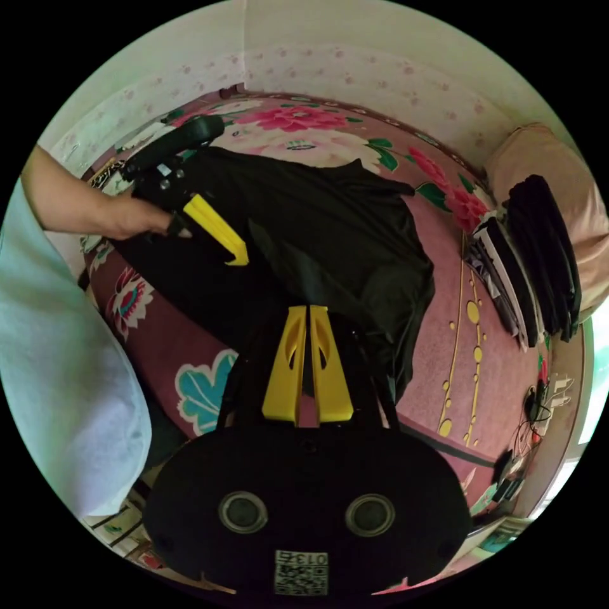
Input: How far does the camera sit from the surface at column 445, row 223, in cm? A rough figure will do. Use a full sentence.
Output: The z-distance from the camera to the surface at column 445, row 223 is 45 cm.
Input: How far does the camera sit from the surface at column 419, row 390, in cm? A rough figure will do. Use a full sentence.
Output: The z-distance from the camera to the surface at column 419, row 390 is 28 cm.
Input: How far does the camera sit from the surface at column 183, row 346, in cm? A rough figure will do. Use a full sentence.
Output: The z-distance from the camera to the surface at column 183, row 346 is 27 cm.
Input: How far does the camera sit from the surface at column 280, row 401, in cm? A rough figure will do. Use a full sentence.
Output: The z-distance from the camera to the surface at column 280, row 401 is 6 cm.
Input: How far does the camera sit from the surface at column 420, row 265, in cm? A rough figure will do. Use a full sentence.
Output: The z-distance from the camera to the surface at column 420, row 265 is 35 cm.
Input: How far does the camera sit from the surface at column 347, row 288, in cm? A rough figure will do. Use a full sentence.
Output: The z-distance from the camera to the surface at column 347, row 288 is 32 cm.
